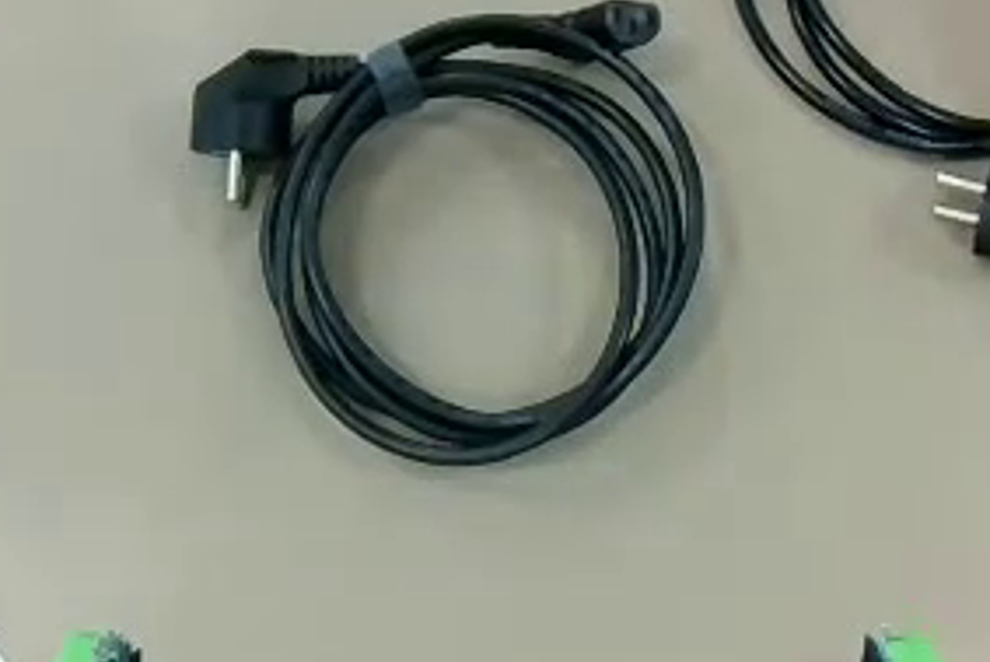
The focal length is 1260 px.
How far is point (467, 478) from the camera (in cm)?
42.7
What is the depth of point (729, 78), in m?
0.466
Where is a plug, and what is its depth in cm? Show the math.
Location: (239, 106)
Edges: (220, 68), (292, 130)
Size in pixels = √((292 − 220)² + (130 − 68)²) = 95 px
Physical size ≈ 3.4 cm
Distance = focal length × physical size ÷ size in pixels = 1260 × 3.4 ÷ 95 = 45.1 cm
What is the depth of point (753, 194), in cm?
45.3
